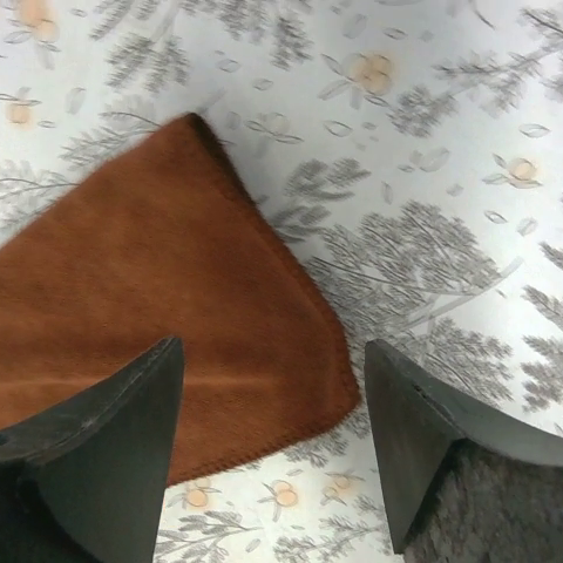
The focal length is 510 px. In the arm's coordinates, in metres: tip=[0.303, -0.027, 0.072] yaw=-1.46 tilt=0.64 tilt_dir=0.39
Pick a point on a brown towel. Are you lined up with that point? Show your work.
Brown towel: at (151, 258)
Spot straight below the gripper: (305, 288)
Error right in the picture ≈ -0.067 m
Error up in the picture ≈ 0.010 m
Picture right, in the arm's axes = (cos(yaw), sin(yaw)) = (cos(-1.46), sin(-1.46)) = (0.111, -0.994)
Picture up, in the arm's axes = (-sin(yaw), cos(yaw)) = (0.994, 0.111)
Move = error right * picture right + error up * picture up = -0.067 * (0.111, -0.994) + 0.010 * (0.994, 0.111) = (0.003, 0.068) m
Target = tip + move = (0.303, -0.027) + (0.003, 0.068) = (0.306, 0.041) m
Length of the move = sqrt(0.003^2 + 0.068^2) = 0.068 m
Lined up (within 0.02 m)? 0.068 >= 0.02, so no
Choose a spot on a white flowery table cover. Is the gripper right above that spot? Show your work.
White flowery table cover: at (500, 155)
Spot straight below the gripper: (305, 288)
Error right in the picture ≈ 0.071 m
Error up in the picture ≈ 0.053 m
Picture right, in the arm's axes = (cos(yaw), sin(yaw)) = (cos(-1.46), sin(-1.46)) = (0.111, -0.994)
Picture up, in the arm's axes = (-sin(yaw), cos(yaw)) = (0.994, 0.111)
Move = error right * picture right + error up * picture up = 0.071 * (0.111, -0.994) + 0.053 * (0.994, 0.111) = (0.061, -0.065) m
Target = tip + move = (0.303, -0.027) + (0.061, -0.065) = (0.364, -0.092) m
Length of the move = sqrt(0.061^2 + (-0.065)^2) = 0.089 m
Lined up (within 0.02 m)? 0.089 >= 0.02, so no
